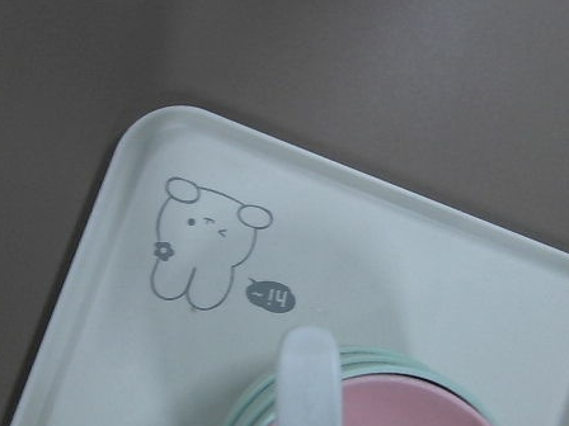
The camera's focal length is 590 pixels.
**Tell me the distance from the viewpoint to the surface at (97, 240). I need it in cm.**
29.8 centimeters

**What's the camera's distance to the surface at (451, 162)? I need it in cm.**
34.5 centimeters

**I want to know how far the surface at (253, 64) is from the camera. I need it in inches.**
12.6 inches

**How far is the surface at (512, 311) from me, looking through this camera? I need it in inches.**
13.9 inches

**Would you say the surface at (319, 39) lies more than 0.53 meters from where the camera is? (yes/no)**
no

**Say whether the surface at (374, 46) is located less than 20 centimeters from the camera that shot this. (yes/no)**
no

